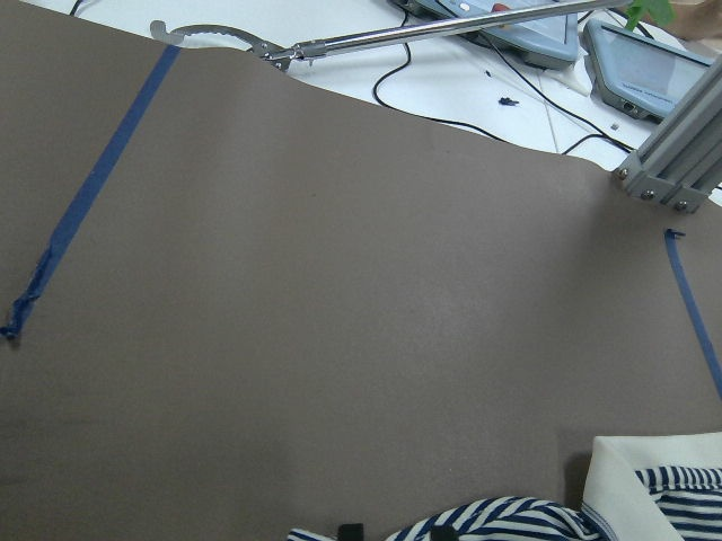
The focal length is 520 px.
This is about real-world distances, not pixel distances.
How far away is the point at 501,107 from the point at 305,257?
0.469 metres

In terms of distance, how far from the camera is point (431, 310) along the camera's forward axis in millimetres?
305

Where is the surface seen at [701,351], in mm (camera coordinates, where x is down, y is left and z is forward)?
(51, -224, 345)

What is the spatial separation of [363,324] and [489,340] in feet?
0.246

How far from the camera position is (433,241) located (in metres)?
0.339

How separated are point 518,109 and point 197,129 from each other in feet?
1.543

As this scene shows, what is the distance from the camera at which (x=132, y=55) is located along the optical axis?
367mm

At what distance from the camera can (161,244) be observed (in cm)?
28.1

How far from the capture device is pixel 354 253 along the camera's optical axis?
31.5cm

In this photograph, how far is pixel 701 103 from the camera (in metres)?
0.366

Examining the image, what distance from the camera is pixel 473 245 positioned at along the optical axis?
34.8 cm

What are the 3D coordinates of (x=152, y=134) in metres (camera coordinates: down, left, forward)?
(-0.087, 0.130, 0.328)

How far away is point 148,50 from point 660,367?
408 millimetres

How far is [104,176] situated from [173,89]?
3.70 inches

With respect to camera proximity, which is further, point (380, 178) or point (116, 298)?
point (380, 178)

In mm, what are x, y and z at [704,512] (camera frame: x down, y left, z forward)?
(123, -177, 269)

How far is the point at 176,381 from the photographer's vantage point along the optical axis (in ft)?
0.786

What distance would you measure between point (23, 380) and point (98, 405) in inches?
1.30

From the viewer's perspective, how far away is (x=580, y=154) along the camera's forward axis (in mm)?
653

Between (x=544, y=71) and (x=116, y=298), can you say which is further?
(x=544, y=71)

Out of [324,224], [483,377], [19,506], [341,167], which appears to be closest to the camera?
[19,506]

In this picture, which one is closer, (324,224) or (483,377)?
(483,377)

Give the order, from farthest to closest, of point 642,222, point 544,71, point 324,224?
point 544,71, point 642,222, point 324,224
